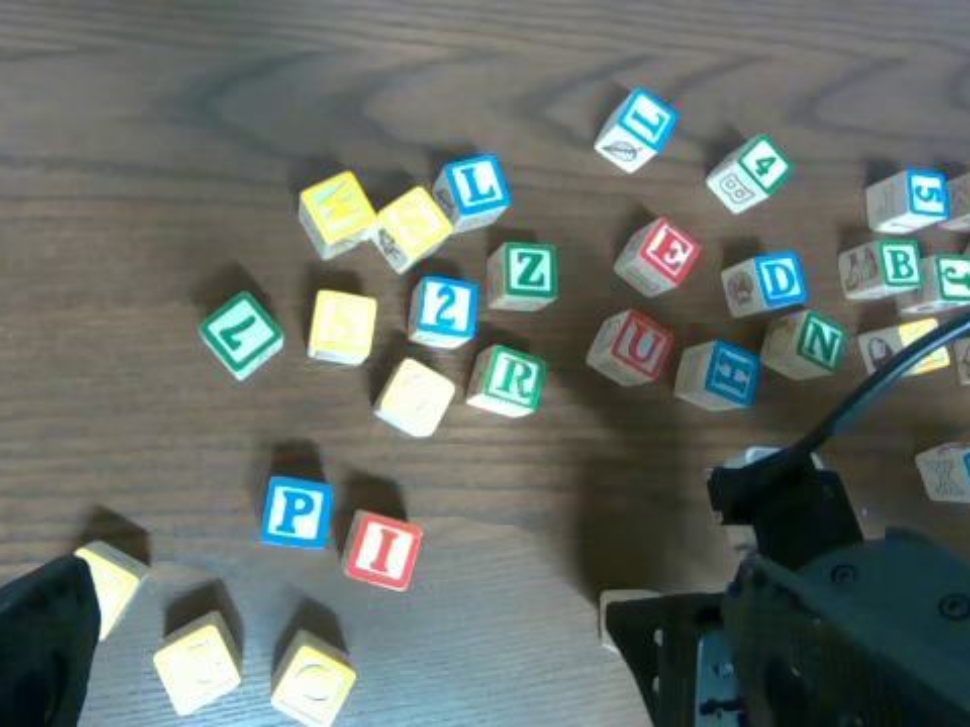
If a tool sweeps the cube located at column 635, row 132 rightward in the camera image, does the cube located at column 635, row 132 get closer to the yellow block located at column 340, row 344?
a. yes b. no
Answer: b
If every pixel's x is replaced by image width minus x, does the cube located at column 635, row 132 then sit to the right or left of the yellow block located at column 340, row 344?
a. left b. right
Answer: a
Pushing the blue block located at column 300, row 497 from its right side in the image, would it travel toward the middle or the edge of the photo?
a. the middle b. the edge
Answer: b
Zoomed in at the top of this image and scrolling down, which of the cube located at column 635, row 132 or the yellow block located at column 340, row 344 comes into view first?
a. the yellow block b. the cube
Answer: b
